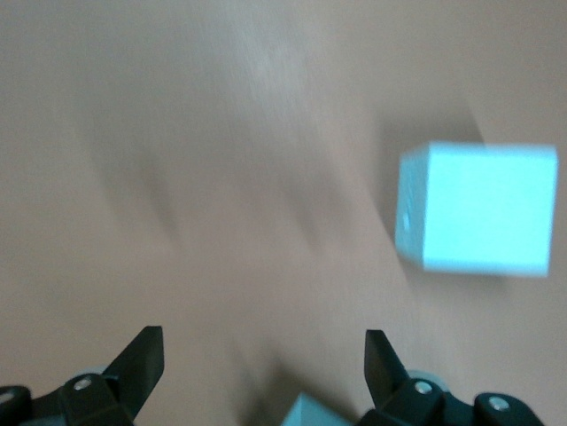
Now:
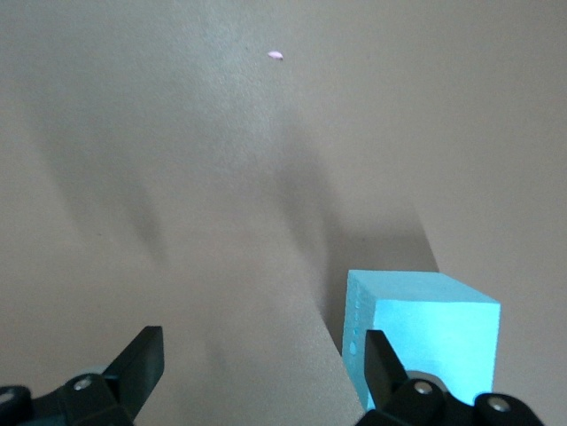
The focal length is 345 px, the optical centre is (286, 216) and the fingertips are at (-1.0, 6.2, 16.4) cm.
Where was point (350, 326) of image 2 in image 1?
[403, 206]
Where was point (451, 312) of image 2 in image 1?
[505, 166]
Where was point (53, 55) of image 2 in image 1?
out of view
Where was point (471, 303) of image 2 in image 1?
[526, 157]
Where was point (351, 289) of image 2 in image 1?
[402, 172]
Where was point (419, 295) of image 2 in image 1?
[471, 155]
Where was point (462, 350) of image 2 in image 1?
[517, 205]
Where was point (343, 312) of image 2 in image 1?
[395, 200]
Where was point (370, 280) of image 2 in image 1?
[422, 153]
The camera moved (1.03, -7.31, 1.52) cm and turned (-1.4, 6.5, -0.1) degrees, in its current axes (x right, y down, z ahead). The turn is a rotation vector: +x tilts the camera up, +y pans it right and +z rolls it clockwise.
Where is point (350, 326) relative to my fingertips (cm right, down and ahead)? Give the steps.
In image 1: (403, 206)
Lens distortion: small
Corrected for the turn = (403, 206) rotated by (1.4, -6.5, 0.1) degrees = (361, 198)
Parallax in y = 198 - 326 = -128 px
Pixels from centre = 198 - 216 = -18 px
Depth = (focal length * move down - pixels from centre * move ahead) / parallax = (345 * (-7.31) - (-18) * 1.52) / (-128) = (-2521.95 - (-27.36)) / (-128) = -2494.59 / (-128) = 19.5 cm
Right of the camera = (x - centre x) * depth / focal length = (350 - 286) * 19.5 / 345 = 3.6 cm
Down from the camera = (y - centre y) * depth / focal length = (326 - 216) * 19.5 / 345 = 6.2 cm
Offset = (right, down, depth) - fingertips = (3.6, 6.2, 19.5) - (-1.0, 6.2, 16.4) = (4.6, 0.0, 3.1) cm
Would the fingertips close on that exact spot? no
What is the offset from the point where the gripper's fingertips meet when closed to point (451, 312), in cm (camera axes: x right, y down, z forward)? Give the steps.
In image 1: (505, 166)
Lens distortion: small
Corrected for the turn = (505, 166) rotated by (1.4, -6.5, 0.1) degrees = (454, 161)
Parallax in y = 161 - 312 = -151 px
Pixels from centre = 161 - 216 = -55 px
Depth = (focal length * move down - pixels from centre * move ahead) / parallax = (345 * (-7.31) - (-55) * 1.52) / (-151) = (-2521.95 - (-83.6)) / (-151) = -2438.35 / (-151) = 16.1 cm
Right of the camera = (x - centre x) * depth / focal length = (451 - 286) * 16.1 / 345 = 7.7 cm
Down from the camera = (y - centre y) * depth / focal length = (312 - 216) * 16.1 / 345 = 4.5 cm
Offset = (right, down, depth) - fingertips = (7.7, 4.5, 16.1) - (-1.0, 6.2, 16.4) = (8.7, -1.7, -0.3) cm
Would the fingertips close on that exact spot? no
